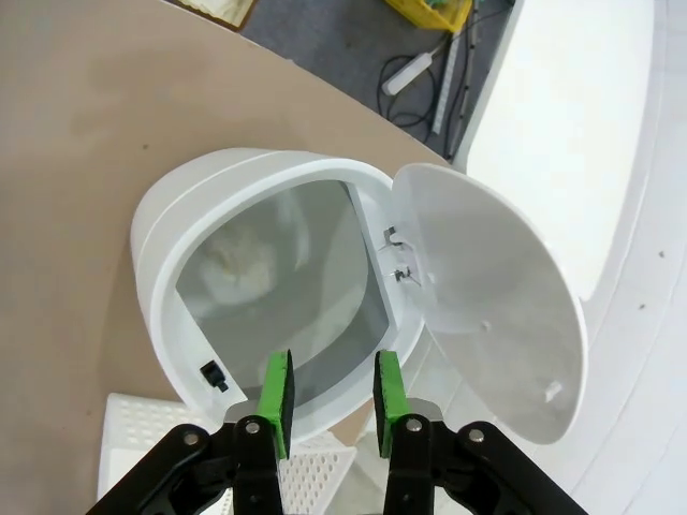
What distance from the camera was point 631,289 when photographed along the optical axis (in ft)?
3.169

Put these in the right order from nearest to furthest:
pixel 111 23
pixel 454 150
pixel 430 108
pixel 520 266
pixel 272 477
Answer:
pixel 272 477 < pixel 520 266 < pixel 111 23 < pixel 430 108 < pixel 454 150

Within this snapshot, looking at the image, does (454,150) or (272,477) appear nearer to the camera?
(272,477)

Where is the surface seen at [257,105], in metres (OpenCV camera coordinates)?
(-0.062, -0.116, 0.257)

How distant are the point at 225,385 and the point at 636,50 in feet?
3.408

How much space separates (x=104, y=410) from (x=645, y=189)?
141.5cm

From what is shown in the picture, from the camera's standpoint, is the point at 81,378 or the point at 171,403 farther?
the point at 171,403

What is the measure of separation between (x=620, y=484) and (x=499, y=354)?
1.223 m

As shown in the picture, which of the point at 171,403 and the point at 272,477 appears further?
the point at 171,403

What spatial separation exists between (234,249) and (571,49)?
1.831ft

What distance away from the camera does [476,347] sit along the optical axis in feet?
0.501

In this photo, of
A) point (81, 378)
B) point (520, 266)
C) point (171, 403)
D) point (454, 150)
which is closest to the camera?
point (520, 266)

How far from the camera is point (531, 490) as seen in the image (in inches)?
2.89

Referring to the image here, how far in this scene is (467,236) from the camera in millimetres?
123

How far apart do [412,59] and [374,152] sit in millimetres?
1256

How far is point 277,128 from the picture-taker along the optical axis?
0.271 m

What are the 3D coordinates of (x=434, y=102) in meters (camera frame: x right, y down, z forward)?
(0.369, -0.675, 1.463)

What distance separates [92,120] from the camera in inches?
7.79

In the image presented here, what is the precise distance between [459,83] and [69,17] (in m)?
1.628

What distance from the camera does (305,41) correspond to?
1100 mm

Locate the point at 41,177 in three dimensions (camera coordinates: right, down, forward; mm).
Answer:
(-191, -57, 189)

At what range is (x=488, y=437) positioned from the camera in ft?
0.308

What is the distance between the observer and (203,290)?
10.67 inches
